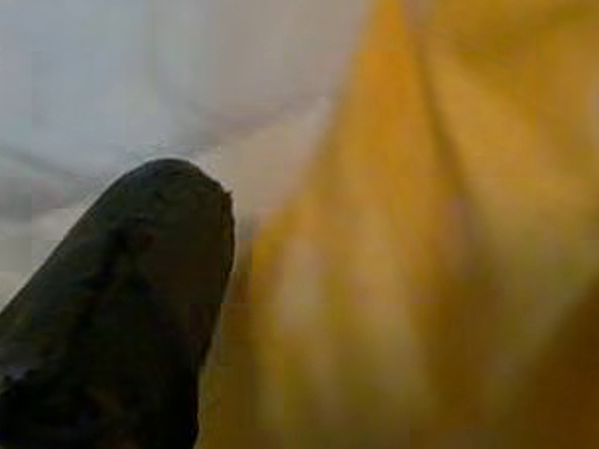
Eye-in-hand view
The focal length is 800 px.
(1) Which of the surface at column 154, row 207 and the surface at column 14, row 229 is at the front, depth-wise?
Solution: The surface at column 154, row 207
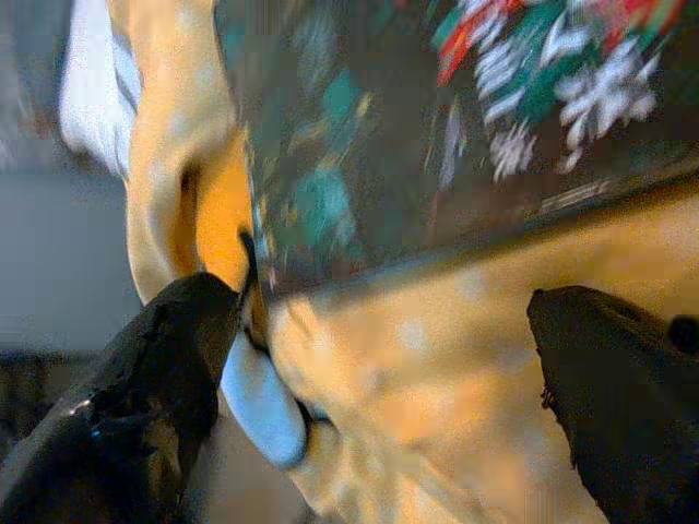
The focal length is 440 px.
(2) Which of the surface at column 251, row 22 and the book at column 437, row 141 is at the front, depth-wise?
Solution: The book at column 437, row 141
